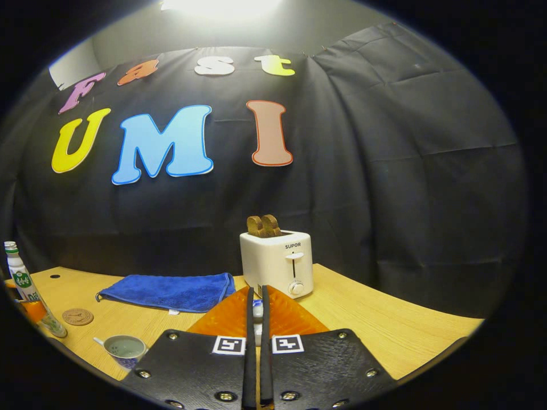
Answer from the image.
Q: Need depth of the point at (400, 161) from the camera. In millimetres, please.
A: 495 millimetres
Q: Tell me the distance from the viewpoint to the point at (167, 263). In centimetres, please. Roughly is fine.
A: 47 centimetres
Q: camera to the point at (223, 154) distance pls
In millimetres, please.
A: 553 millimetres
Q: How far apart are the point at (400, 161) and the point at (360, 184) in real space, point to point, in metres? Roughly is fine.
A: 0.18 metres
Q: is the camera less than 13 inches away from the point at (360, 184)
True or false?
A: False
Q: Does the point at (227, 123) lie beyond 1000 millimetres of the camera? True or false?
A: False
